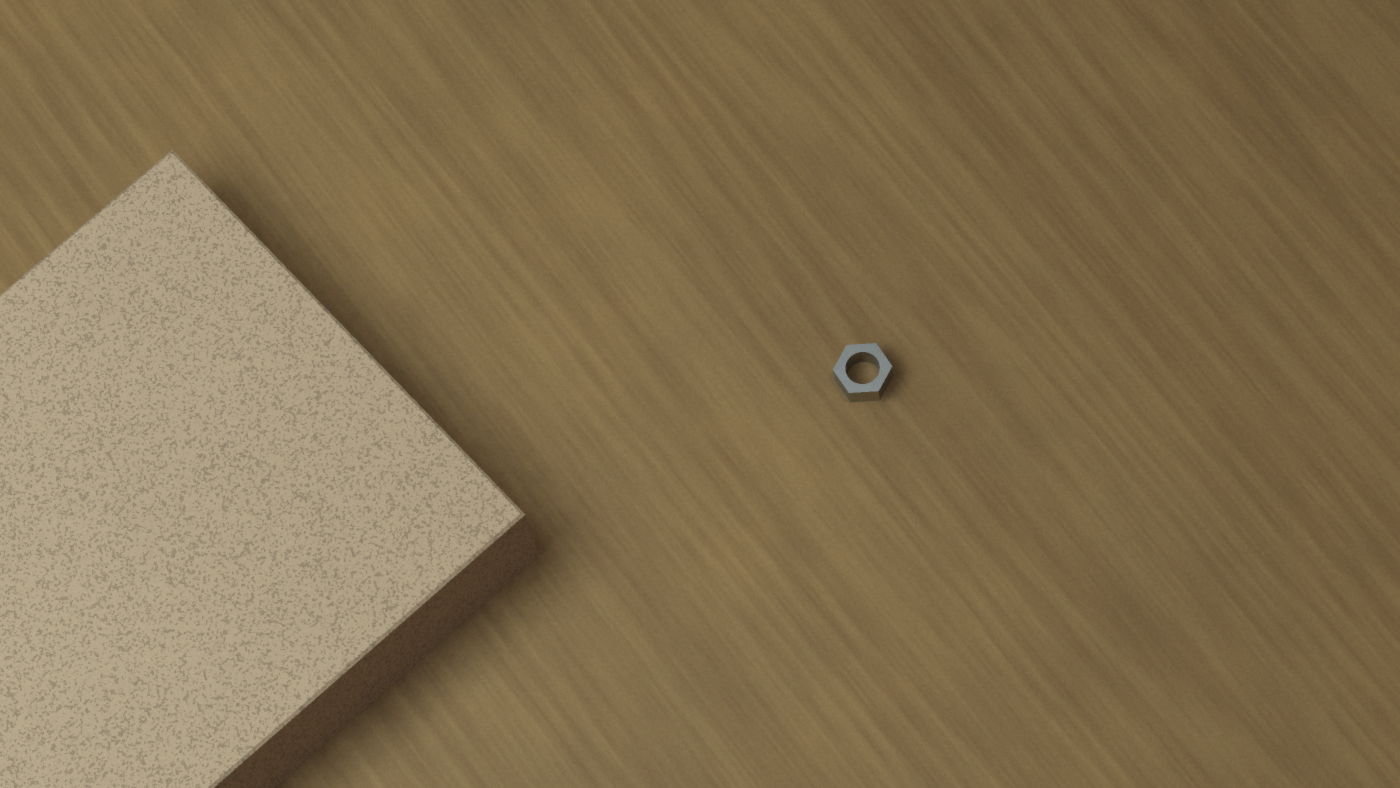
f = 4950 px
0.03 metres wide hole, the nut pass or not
Yep.
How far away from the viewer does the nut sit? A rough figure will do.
1.2 metres.
